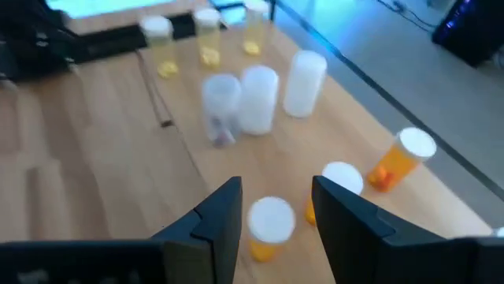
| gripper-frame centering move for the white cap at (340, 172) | Right 43 mm, then down 20 mm. |
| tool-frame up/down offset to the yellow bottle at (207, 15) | Up 87 mm. |
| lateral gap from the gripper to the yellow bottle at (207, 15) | Left 63 mm. |
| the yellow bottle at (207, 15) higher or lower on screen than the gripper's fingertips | Higher. |
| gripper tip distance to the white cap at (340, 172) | 70 mm. |
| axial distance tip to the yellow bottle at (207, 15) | 201 mm. |
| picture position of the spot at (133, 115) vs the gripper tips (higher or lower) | Higher. |
